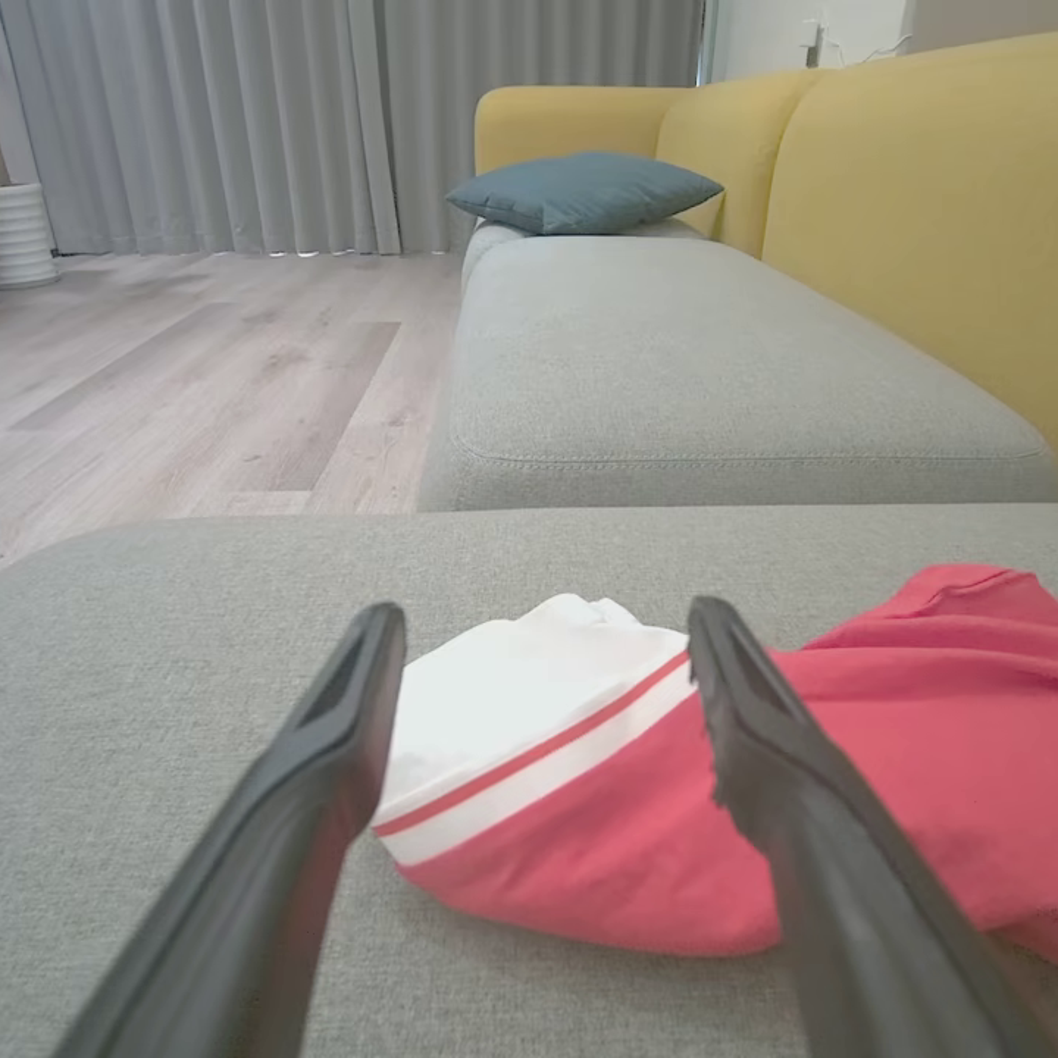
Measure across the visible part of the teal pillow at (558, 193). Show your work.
Actual size ~ 64.1 cm
Edges: (450, 193), (719, 193)
Size in the image = 719 - 450 = 269 px
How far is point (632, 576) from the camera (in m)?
0.346
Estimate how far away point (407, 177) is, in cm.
330.6
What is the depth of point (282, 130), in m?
3.166
